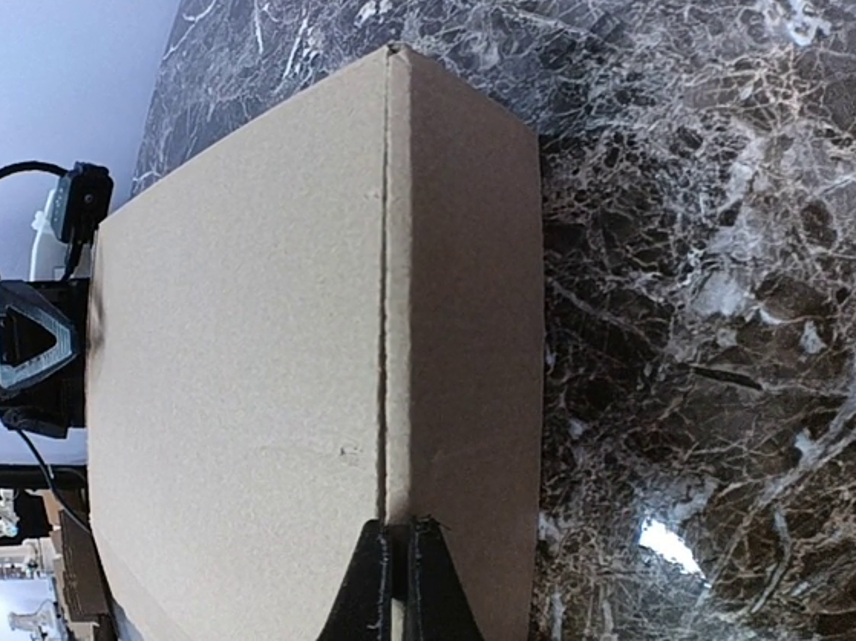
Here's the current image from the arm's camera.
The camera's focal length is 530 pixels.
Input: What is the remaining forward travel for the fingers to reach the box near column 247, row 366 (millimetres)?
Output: 48 millimetres.
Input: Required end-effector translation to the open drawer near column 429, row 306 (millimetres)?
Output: This photo doesn't show any open drawer.
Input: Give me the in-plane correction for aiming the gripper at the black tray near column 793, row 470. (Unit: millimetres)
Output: I can't tell, because I don't see any black tray.
